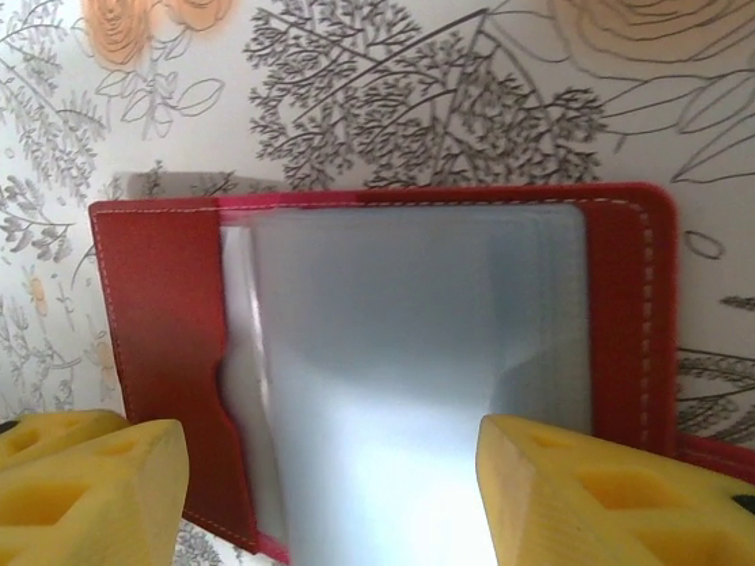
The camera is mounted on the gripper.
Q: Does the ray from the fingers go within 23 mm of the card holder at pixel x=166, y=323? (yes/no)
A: No
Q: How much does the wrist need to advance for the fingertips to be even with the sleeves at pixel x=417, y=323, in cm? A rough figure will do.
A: 2 cm ahead.
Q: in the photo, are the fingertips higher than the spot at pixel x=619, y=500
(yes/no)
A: Yes.
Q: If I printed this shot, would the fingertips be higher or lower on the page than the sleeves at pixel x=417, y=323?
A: The fingertips are lower in the shot.
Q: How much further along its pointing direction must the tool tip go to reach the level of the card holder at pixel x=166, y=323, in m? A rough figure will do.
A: Estimated 0.06 m.
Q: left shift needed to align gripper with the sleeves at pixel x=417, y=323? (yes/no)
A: No
